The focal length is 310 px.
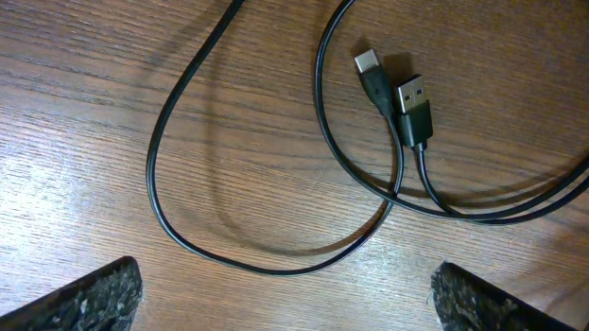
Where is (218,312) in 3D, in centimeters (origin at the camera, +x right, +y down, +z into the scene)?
(-4.7, 9.2, 19.0)

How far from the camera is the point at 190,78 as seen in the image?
12.5cm

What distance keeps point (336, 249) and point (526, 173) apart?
0.349 ft

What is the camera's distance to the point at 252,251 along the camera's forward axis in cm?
17.1

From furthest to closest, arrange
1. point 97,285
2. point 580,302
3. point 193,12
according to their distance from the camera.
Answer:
point 580,302 > point 193,12 > point 97,285

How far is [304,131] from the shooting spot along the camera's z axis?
143mm

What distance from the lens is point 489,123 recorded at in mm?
144

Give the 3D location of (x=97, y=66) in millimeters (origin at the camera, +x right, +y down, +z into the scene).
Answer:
(-82, -41, 127)

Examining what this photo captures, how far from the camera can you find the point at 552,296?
0.641 feet

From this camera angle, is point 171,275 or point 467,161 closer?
point 467,161

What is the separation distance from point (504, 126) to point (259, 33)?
0.399ft

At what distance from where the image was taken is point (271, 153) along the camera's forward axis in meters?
0.147

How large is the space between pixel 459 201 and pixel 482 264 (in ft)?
0.166

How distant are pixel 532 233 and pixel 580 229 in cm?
2.7

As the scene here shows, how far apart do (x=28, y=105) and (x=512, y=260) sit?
0.869 ft

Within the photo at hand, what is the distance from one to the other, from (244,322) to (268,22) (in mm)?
174

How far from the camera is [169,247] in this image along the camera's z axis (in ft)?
0.549

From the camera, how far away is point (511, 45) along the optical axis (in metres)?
0.130

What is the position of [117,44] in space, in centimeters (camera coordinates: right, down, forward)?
(-7.2, -4.9, 12.4)

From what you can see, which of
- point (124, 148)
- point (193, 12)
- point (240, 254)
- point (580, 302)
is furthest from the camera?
point (580, 302)

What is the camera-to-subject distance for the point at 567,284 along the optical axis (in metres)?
0.191

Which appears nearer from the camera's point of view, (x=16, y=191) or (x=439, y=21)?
(x=439, y=21)
